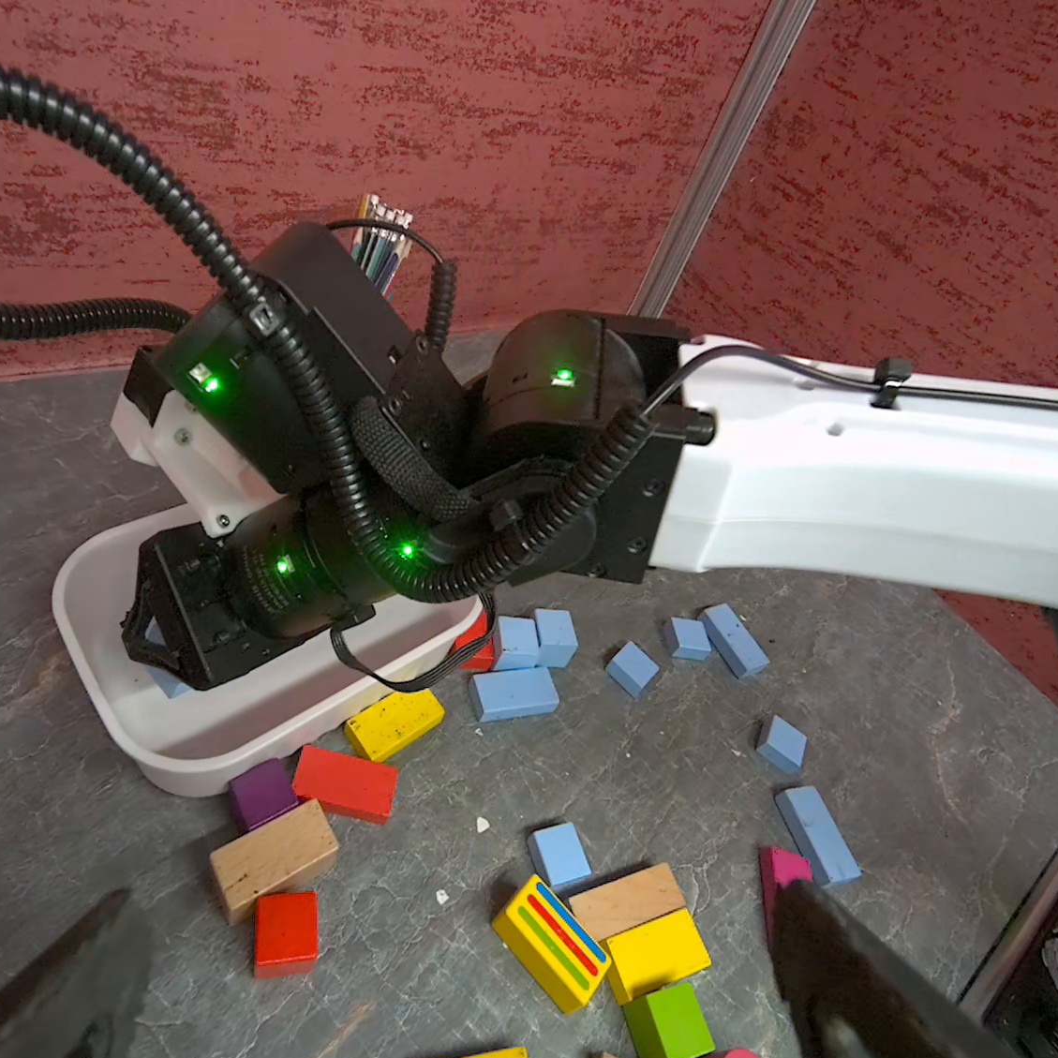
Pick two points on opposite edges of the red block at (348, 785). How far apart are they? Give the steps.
True span ≈ 5.9 cm
Edges: (295, 773), (393, 796)
Span in pixels = √((393 - 295)² + (796 - 773)²) = 101 px
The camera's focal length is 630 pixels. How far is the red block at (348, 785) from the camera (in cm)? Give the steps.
Depth = focal length × true span / span in pixels = 630 × 5.9 / 101 = 36.8 cm
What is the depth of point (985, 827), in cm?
50.5
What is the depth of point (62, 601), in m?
0.346
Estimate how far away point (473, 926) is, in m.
0.361
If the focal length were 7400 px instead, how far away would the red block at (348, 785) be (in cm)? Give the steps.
Depth = focal length × true span / span in pixels = 7400 × 5.9 / 101 = 432.3 cm
